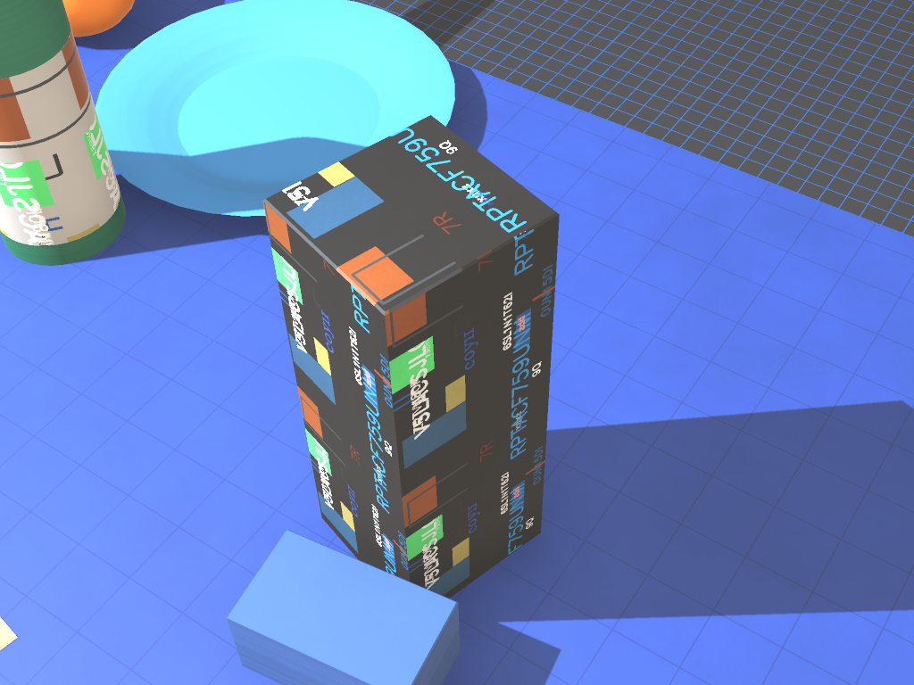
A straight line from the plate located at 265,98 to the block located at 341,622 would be 39.1 centimetres long.
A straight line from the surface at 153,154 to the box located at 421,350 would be 37.0 centimetres long.
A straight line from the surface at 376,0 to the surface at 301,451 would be 147.1 centimetres long.
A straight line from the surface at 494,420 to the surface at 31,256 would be 32.9 centimetres long.
